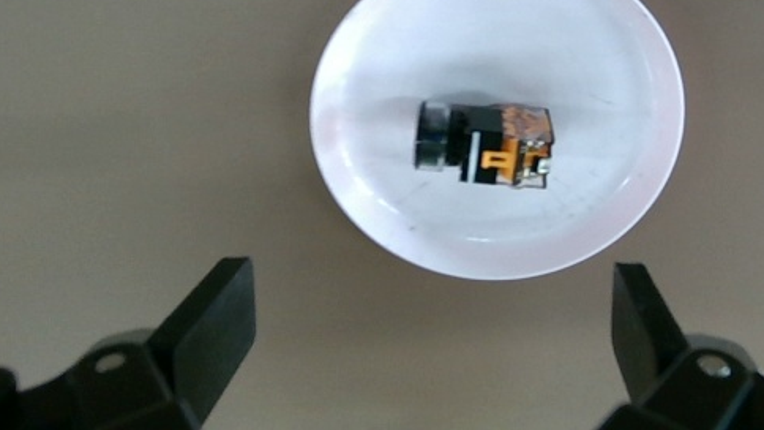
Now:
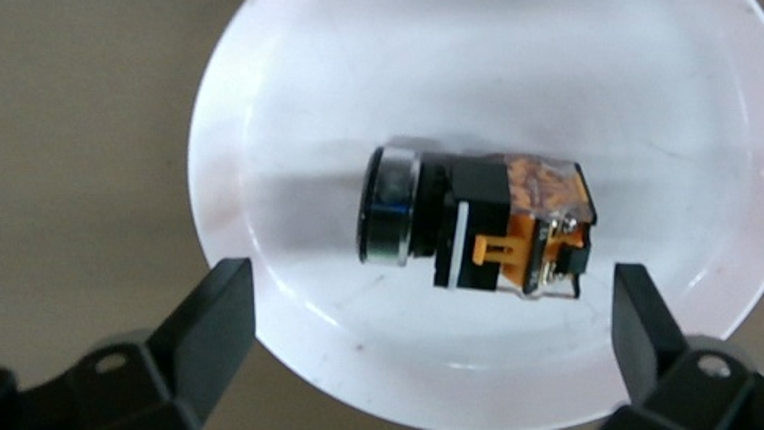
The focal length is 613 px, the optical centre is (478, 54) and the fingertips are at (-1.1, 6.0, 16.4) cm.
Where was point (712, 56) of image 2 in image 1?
[629, 42]
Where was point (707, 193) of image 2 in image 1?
[630, 127]
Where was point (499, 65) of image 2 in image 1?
[497, 49]
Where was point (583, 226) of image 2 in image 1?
[547, 145]
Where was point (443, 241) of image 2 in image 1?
[463, 154]
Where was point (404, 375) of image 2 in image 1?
[442, 245]
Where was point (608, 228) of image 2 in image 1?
[569, 149]
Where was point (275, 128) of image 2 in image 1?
[360, 90]
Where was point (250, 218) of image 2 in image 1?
[344, 147]
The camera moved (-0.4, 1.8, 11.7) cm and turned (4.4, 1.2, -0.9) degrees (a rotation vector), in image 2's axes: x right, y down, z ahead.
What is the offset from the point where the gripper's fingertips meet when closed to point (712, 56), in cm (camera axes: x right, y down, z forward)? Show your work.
Match in image 1: (629, 42)
Lens distortion: small
With the camera's turn undone = (629, 42) rotated by (-4.4, -1.2, 0.9) degrees = (615, 91)
Parallax in x = 615 - 712 = -97 px
Pixels from centre = 615 - 478 = 137 px
Depth = (focal length · move right - pixels from centre · move ahead) / parallax = (613 · (-0.4) - 137 · 11.7) / (-97) = (-245.2 - 1602.9) / (-97) = -1848.1 / (-97) = 19.1 cm
Right of the camera = (x - centre x) · depth / focal length = (712 - 478) · 19.1 / 613 = 7.3 cm
Down from the camera = (y - centre y) · depth / focal length = (56 - 54) · 19.1 / 613 = 0.1 cm
From the fingertips = (right, down, depth) - fingertips = (7.3, 0.1, 19.1) - (-1.1, 6.0, 16.4) = (8.4, -5.9, 2.7) cm
Is that point where the fingertips would close? no
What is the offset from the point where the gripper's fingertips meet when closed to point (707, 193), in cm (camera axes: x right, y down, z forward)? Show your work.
Match in image 1: (630, 127)
Lens distortion: small
With the camera's turn undone = (630, 127) rotated by (-4.4, -1.2, 0.9) degrees = (617, 177)
Parallax in x = 617 - 707 = -90 px
Pixels from centre = 617 - 478 = 139 px
Depth = (focal length · move right - pixels from centre · move ahead) / parallax = (613 · (-0.4) - 139 · 11.7) / (-90) = (-245.2 - 1626.3) / (-90) = -1871.5 / (-90) = 20.8 cm
Right of the camera = (x - centre x) · depth / focal length = (707 - 478) · 20.8 / 613 = 7.8 cm
Down from the camera = (y - centre y) · depth / focal length = (193 - 54) · 20.8 / 613 = 4.7 cm
From the fingertips = (right, down, depth) - fingertips = (7.8, 4.7, 20.8) - (-1.1, 6.0, 16.4) = (8.9, -1.3, 4.4) cm
Is that point where the fingertips would close? no
